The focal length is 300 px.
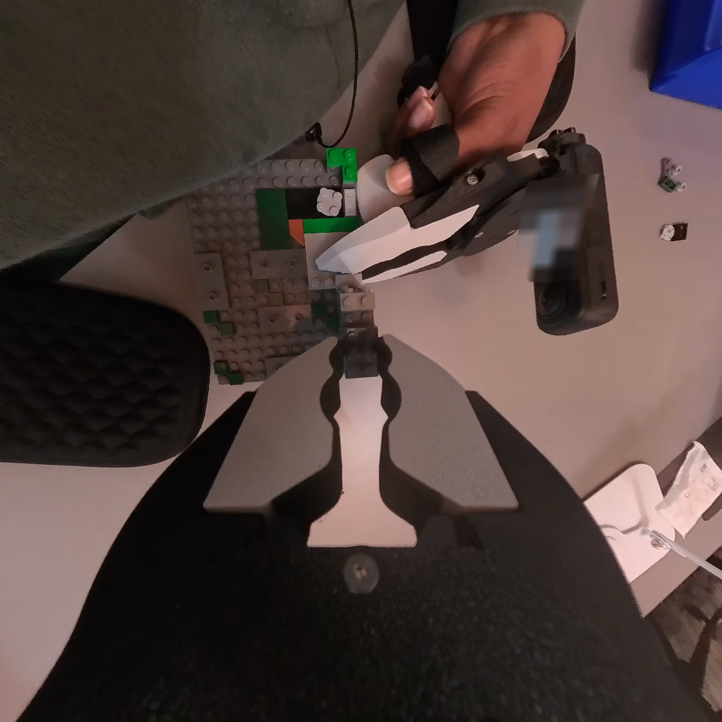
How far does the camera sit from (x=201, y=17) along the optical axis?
129 millimetres

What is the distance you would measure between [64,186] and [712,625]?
2.930m

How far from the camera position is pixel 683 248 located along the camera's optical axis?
1.040ft

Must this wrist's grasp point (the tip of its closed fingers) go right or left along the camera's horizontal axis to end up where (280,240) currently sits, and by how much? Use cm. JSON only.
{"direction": "left", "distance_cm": 4.7}

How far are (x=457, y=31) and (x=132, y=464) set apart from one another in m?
0.360

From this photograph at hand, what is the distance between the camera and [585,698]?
0.125 ft

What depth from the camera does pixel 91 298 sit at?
0.205 m

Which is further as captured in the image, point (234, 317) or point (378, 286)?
point (378, 286)

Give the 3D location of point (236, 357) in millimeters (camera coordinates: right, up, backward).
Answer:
(-77, 2, -186)

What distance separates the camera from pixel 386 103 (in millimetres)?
232

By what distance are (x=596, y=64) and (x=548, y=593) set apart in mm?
398

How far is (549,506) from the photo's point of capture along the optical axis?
2.50 inches

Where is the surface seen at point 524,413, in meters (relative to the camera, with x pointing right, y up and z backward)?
(0.172, -0.055, -0.317)

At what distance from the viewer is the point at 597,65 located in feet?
0.850

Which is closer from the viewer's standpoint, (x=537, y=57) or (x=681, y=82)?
(x=537, y=57)

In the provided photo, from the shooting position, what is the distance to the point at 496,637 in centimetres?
4.3

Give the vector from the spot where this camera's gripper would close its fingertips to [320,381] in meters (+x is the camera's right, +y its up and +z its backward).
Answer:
(-0.013, -0.015, 0.045)

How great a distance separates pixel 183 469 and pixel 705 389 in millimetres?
545

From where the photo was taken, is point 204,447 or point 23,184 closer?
point 204,447

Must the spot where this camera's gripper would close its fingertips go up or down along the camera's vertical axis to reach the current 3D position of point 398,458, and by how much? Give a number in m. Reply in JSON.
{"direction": "down", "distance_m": 0.032}

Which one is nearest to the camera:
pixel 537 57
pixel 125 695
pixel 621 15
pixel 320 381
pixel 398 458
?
pixel 125 695

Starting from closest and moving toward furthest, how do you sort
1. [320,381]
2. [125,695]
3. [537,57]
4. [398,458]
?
1. [125,695]
2. [398,458]
3. [320,381]
4. [537,57]

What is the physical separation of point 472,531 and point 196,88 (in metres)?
0.205

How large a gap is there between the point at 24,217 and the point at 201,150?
80 millimetres

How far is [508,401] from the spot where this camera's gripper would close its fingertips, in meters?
0.230

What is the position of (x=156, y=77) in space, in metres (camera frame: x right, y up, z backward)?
(-0.086, 0.120, -0.128)

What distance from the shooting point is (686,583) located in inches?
64.69
